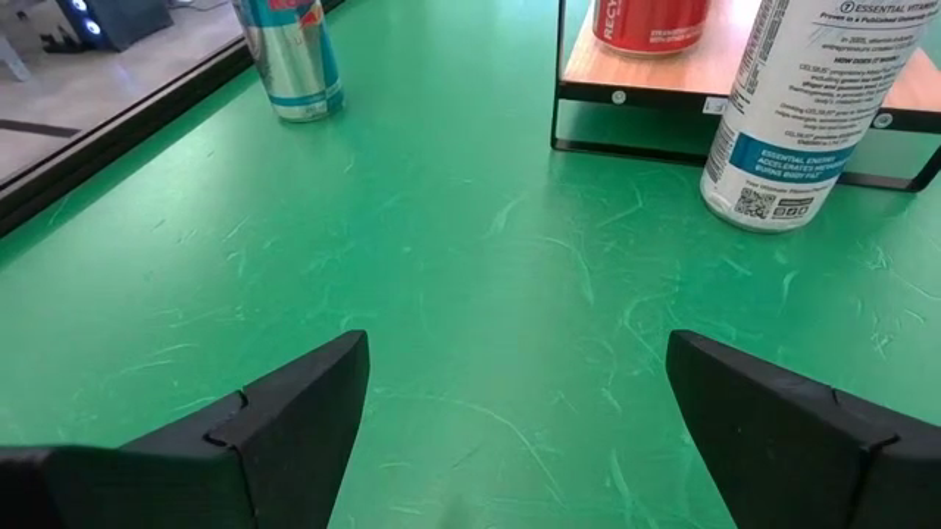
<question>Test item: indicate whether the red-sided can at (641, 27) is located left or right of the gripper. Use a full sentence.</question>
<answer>To center on the red-sided can at (641, 27), the arm must translate right.</answer>
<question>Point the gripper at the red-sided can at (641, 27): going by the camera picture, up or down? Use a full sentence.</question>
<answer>To be aimed dead at the red-sided can at (641, 27), I should move in my camera view up.</answer>
